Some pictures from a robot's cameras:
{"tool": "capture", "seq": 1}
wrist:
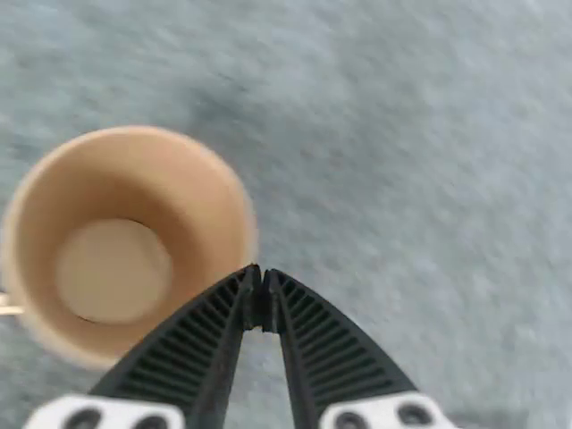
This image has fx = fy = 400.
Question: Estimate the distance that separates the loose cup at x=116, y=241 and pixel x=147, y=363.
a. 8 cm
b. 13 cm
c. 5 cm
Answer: b

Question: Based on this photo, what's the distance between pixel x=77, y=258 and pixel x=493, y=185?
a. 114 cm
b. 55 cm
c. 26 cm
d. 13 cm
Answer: c

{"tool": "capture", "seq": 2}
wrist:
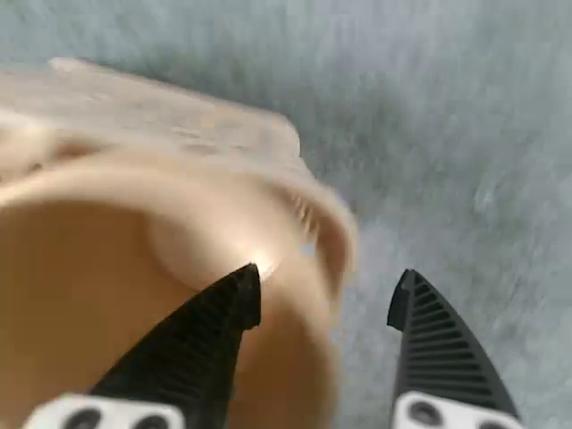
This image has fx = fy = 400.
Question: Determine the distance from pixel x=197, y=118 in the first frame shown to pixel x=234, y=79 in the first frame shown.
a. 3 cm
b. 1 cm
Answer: a

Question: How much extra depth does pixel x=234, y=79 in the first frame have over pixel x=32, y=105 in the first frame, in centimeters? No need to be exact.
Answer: 3 cm

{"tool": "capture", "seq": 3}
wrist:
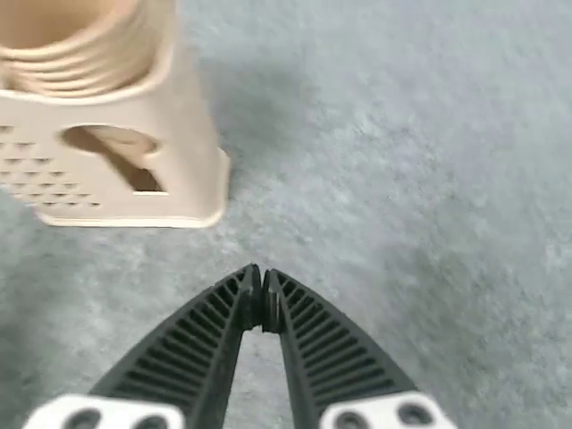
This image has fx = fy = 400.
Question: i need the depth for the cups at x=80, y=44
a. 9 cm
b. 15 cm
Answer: b

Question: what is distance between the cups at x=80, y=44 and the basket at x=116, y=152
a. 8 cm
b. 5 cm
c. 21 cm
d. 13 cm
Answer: a

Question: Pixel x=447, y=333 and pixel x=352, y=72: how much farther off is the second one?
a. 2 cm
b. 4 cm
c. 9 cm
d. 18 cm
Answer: c

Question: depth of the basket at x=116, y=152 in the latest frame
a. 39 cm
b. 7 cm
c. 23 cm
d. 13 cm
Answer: c

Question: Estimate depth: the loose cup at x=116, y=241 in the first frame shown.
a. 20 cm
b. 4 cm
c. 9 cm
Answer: a

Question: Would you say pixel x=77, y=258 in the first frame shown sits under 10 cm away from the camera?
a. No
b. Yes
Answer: a

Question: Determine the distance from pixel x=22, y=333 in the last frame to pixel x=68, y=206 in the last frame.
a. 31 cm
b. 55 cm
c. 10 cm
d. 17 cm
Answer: c

